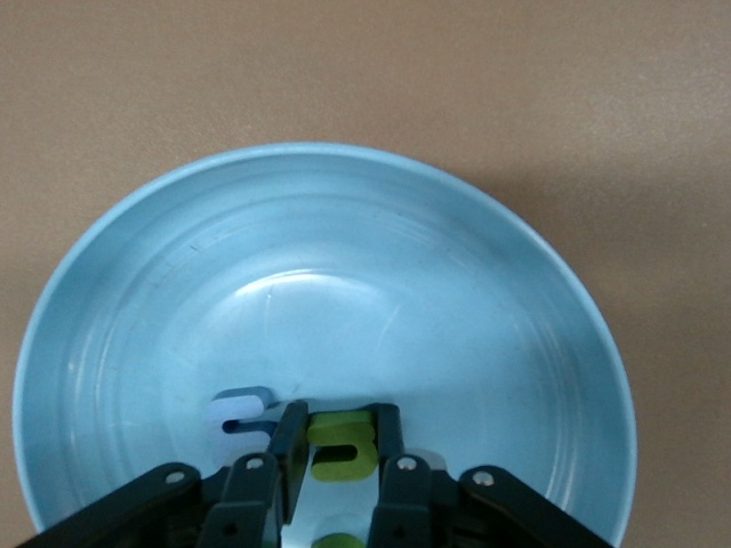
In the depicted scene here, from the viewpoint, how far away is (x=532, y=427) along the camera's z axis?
0.505 ft

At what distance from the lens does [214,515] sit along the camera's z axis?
0.090 meters

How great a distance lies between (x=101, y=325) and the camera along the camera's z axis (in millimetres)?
153

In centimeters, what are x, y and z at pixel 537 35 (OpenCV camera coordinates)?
(5.4, -7.8, 14.0)

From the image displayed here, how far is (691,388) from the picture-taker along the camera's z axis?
154 millimetres

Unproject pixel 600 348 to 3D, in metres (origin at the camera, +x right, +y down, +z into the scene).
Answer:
(0.067, 0.020, 0.127)

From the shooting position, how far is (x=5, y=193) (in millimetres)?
162

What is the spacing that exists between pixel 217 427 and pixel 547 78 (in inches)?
6.46

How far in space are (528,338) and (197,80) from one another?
142mm

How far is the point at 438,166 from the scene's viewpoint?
14.9 centimetres

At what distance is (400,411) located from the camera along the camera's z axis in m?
0.159

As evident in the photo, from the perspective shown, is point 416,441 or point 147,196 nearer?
point 147,196

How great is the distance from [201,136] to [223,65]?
0.081 feet

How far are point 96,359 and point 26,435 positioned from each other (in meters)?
0.031

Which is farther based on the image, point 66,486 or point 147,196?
point 66,486

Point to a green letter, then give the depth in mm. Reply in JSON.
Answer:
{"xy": [342, 445], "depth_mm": 154}

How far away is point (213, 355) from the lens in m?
0.161
